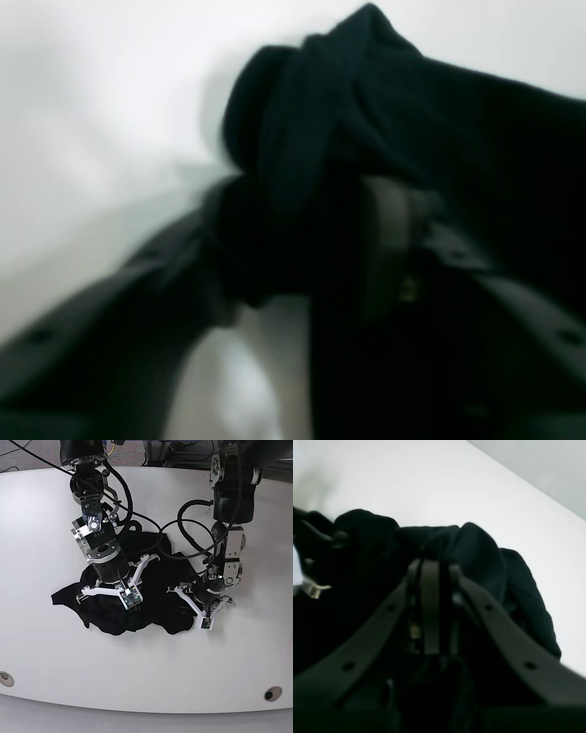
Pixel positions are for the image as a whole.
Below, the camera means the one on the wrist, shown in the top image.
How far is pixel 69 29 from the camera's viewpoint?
11.6 cm

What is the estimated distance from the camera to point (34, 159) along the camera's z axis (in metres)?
0.106

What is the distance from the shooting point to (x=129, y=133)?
11.1 centimetres

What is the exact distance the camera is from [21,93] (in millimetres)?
109

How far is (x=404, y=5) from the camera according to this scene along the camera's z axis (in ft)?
0.450

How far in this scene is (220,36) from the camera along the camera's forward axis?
4.81 inches

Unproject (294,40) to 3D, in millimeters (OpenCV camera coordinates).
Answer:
(1, -63, 124)

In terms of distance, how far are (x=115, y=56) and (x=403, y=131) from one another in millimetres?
96

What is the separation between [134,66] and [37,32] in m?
0.030

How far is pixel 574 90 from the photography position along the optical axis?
0.139 metres

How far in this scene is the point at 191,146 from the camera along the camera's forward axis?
11.1 centimetres

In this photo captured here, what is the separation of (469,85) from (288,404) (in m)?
0.118

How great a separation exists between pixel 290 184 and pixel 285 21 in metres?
0.065

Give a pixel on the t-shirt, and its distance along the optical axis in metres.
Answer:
(473, 113), 0.117 metres

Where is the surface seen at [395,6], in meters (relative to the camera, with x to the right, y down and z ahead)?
(0.041, -0.084, 0.137)
